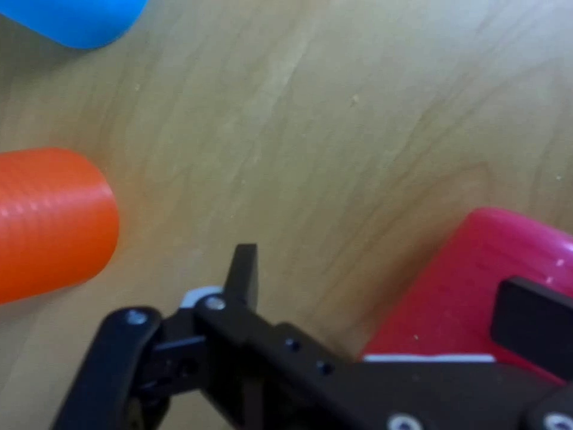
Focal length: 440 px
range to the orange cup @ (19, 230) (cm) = 18
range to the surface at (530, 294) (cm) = 13
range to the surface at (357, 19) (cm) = 20
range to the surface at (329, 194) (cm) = 21
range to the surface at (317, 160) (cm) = 21
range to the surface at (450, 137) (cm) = 20
